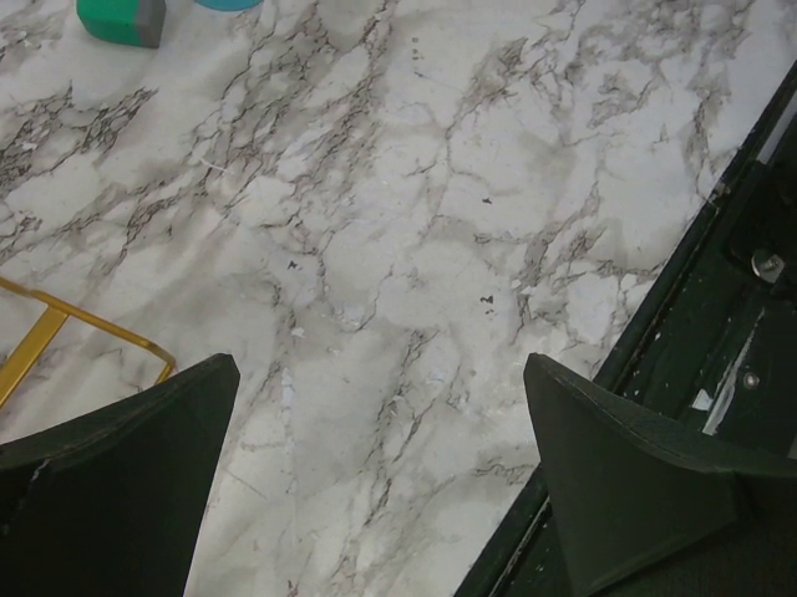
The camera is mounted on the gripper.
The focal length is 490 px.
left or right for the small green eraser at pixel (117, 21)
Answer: left
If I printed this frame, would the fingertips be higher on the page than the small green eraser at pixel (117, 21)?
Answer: no
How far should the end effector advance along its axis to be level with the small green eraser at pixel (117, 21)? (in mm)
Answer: about 295mm
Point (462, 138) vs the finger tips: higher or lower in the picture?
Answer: higher
